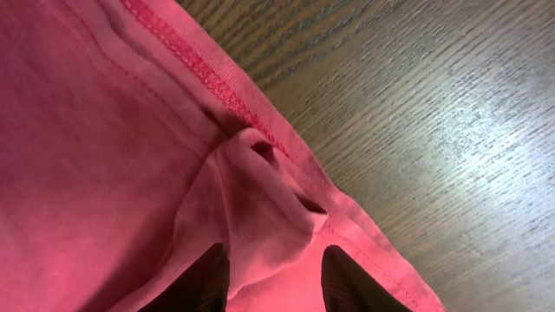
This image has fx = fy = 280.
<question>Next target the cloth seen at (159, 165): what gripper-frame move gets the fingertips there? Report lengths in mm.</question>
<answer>50 millimeters left, 16 millimeters up, 36 millimeters forward</answer>
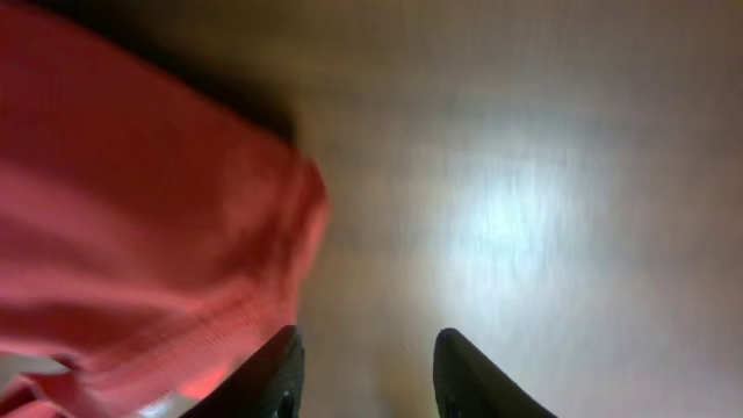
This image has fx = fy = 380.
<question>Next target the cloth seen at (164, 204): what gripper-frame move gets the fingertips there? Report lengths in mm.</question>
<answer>74 millimeters left, 16 millimeters up, 51 millimeters forward</answer>
